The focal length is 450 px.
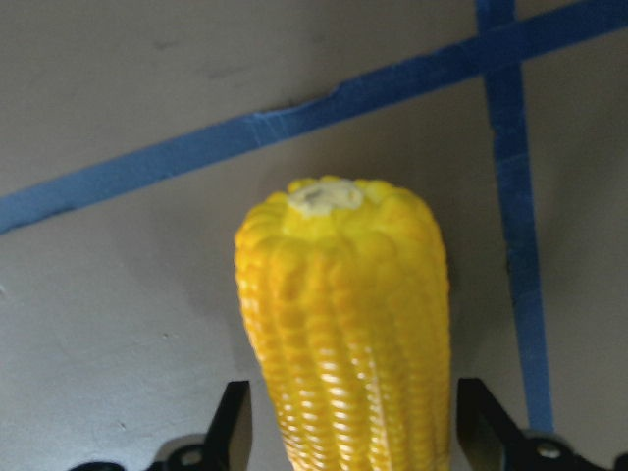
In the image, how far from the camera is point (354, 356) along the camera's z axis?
0.100 m

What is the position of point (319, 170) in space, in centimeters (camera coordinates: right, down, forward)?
(0.0, -1.8, 12.7)

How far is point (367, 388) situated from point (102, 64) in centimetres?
10.0

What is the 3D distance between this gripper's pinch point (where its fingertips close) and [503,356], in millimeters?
58

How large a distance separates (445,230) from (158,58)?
9.3 cm

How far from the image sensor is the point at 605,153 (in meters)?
0.131

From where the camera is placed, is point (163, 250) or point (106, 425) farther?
point (106, 425)

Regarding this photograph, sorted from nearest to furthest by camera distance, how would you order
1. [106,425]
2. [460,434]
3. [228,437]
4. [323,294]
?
[323,294], [228,437], [460,434], [106,425]

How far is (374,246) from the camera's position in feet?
0.310

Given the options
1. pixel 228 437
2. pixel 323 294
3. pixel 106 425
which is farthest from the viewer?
pixel 106 425

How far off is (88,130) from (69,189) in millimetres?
19

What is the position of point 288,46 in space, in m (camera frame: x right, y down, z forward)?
(-0.007, -0.046, 0.112)

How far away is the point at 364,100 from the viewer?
0.119 metres

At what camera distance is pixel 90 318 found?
14.5 centimetres

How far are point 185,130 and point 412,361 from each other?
8.1 centimetres

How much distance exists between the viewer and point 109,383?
0.158 metres

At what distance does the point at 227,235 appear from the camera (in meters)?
0.135

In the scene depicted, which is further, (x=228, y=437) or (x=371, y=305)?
(x=228, y=437)

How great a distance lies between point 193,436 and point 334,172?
81mm

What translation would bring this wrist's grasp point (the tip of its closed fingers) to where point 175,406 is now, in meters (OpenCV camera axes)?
(-0.064, 0.004, 0.005)

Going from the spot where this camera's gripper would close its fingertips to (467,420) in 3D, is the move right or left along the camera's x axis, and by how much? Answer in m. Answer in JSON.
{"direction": "right", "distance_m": 0.033}

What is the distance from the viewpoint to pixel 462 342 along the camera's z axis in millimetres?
161

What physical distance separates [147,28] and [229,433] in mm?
105

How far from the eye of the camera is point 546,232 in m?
0.142

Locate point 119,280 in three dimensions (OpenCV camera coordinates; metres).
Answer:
(-0.061, 0.014, 0.139)

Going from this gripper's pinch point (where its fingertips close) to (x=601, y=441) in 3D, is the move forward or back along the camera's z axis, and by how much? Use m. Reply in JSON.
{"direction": "forward", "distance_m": 0.032}

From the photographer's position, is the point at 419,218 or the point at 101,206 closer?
the point at 419,218
